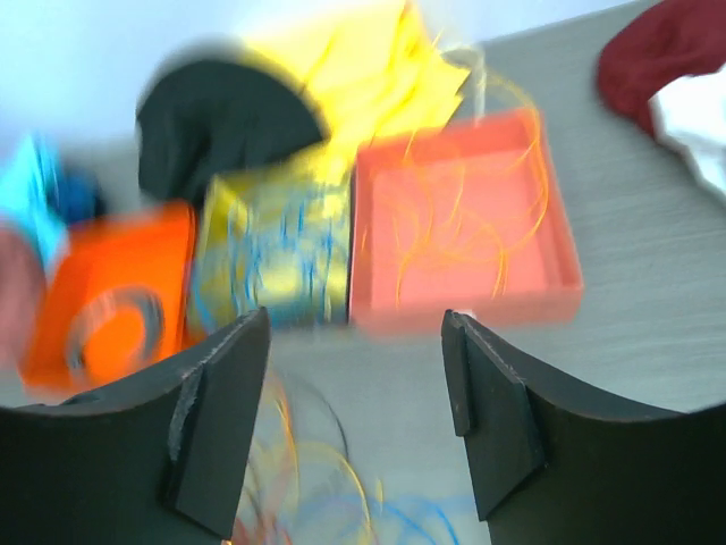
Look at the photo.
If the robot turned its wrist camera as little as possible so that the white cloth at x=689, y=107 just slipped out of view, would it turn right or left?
left

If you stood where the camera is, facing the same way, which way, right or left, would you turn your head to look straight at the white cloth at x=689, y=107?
right

